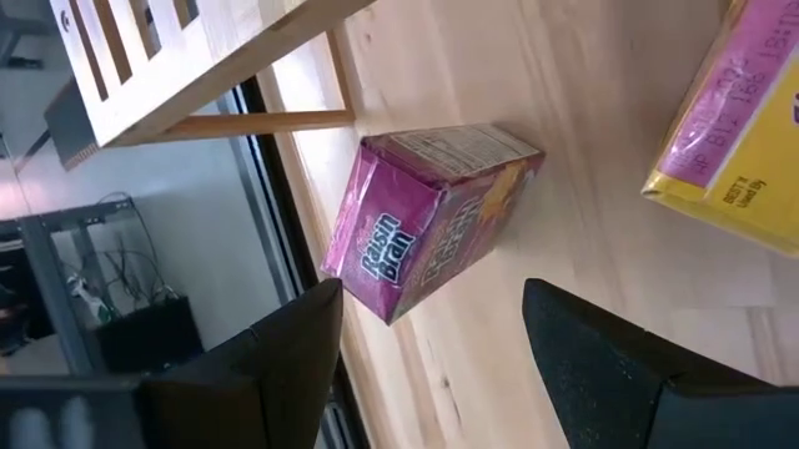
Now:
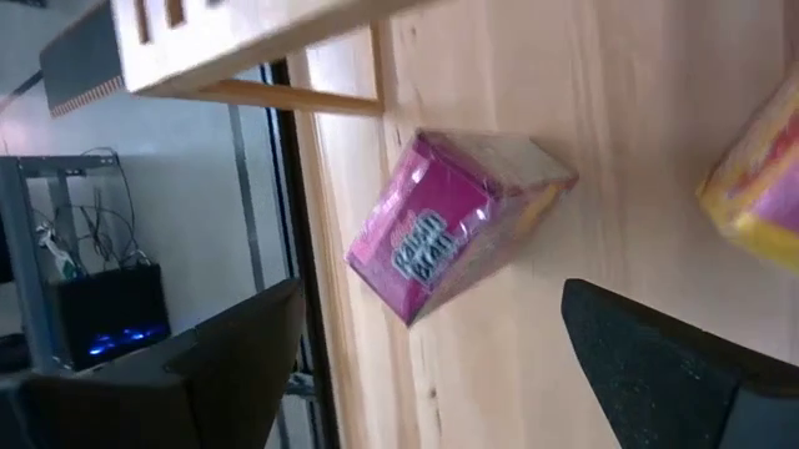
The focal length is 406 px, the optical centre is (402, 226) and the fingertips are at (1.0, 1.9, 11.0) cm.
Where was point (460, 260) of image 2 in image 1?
[422, 256]
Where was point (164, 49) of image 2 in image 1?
[120, 102]
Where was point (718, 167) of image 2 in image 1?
[669, 127]
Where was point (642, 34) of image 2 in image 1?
[582, 7]
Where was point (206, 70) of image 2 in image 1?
[159, 114]
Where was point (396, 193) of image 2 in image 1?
[353, 200]
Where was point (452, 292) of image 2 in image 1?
[432, 284]
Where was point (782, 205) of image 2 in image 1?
[682, 158]
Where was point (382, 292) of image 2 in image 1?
[359, 295]
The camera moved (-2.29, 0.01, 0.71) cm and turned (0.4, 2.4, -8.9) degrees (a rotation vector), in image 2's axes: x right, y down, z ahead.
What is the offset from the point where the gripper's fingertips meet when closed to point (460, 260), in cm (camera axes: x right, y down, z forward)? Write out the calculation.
Match in image 1: (422, 256)
Lens distortion: small
Corrected for the turn = (422, 256) rotated by (-0.4, -2.4, 8.9) degrees = (400, 260)
Shift in x = 400 - 460 = -60 px
Pixels from centre = 400 - 402 = -2 px
Depth = (focal length × move right - pixels from centre × move ahead) / shift = (406 × (-2.29) - (-2) × 0.71) / (-60) = (-929.74 - (-1.42)) / (-60) = -928.32 / (-60) = 15.5 cm
Right of the camera = (x - centre x) × depth / focal length = (460 - 402) × 15.5 / 406 = 2.2 cm
Down from the camera = (y - centre y) × depth / focal length = (260 - 226) × 15.5 / 406 = 1.3 cm
From the fingertips = (right, down, depth) - fingertips = (2.2, 1.3, 15.5) - (1.0, 1.9, 11.0) = (1.2, -0.6, 4.5) cm
Between the fingers? no
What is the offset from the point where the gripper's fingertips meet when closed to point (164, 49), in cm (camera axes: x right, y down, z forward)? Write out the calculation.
Match in image 1: (120, 102)
Lens distortion: small
Corrected for the turn = (120, 102) rotated by (-0.4, -2.4, 8.9) degrees = (118, 57)
Shift in x = 118 - 164 = -46 px
Pixels from centre = 118 - 402 = -284 px
Depth = (focal length × move right - pixels from centre × move ahead) / shift = (406 × (-2.29) - (-284) × 0.71) / (-46) = (-929.74 - (-201.64)) / (-46) = -728.1 / (-46) = 15.8 cm
Right of the camera ≈ -9.4 cm
Down from the camera ≈ -7.0 cm
From the fingertips = (right, down, depth) - fingertips = (-9.4, -7.0, 15.8) - (1.0, 1.9, 11.0) = (-10.4, -8.9, 4.8) cm
Between the fingers? no
